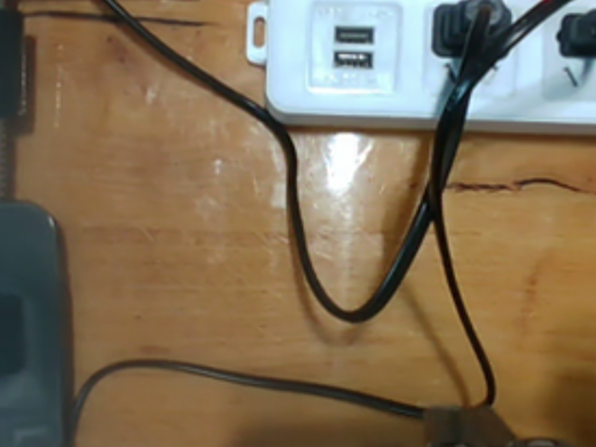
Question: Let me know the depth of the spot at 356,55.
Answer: 34.8 cm

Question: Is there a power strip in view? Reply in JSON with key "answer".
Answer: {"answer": "yes"}

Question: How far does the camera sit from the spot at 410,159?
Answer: 37.6 cm

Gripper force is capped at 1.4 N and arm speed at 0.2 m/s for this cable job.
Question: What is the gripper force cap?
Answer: 1.4 N

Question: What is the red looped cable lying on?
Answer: The looped cable is black; it's on a wooden surface.

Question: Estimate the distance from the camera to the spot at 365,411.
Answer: 37.3 cm

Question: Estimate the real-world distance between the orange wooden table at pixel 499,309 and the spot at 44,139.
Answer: 18.7 cm

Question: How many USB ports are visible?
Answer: Two USB ports

